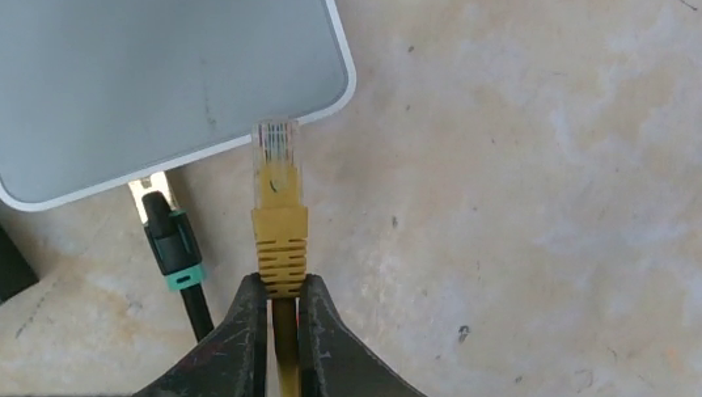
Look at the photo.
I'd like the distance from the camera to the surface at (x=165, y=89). about 14.9 cm
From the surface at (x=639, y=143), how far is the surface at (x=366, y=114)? about 9.1 cm
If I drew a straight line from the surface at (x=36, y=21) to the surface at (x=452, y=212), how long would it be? about 13.3 cm
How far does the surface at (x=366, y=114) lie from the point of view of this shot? about 17.9 cm
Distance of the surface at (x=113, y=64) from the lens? about 14.7 cm
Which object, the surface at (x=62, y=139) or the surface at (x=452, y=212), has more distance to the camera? the surface at (x=452, y=212)
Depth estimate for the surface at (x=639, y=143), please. about 19.3 cm
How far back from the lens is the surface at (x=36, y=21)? about 14.3 cm
